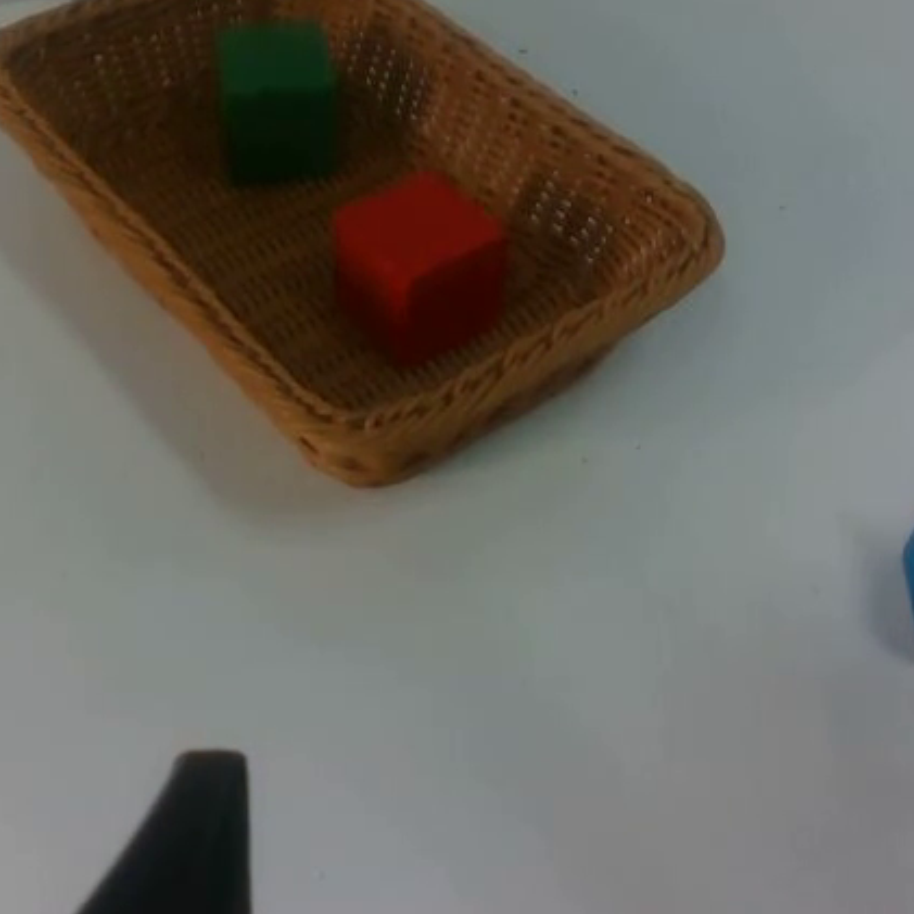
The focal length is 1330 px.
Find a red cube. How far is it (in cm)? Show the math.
Pixel: (417, 248)
Endpoints: (342, 303), (501, 229)
Size in the image = sqrt((501 - 342)^2 + (303 - 229)^2) = 175 px
Actual size: about 7.0 cm
Depth = focal length * actual size / size in the image = 1330 * 7.0 / 175 = 53.2 cm
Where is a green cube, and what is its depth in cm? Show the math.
Pixel: (272, 64)
Endpoints: (274, 25), (283, 179)
Size in the image = sqrt((283 - 274)^2 + (179 - 25)^2) = 154 px
Actual size: about 6.7 cm
Depth = focal length * actual size / size in the image = 1330 * 6.7 / 154 = 57.9 cm
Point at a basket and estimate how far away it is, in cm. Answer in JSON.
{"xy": [105, 81], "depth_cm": 61.7}
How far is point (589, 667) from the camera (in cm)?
45.6
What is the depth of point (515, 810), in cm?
42.4
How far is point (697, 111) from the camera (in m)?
0.658
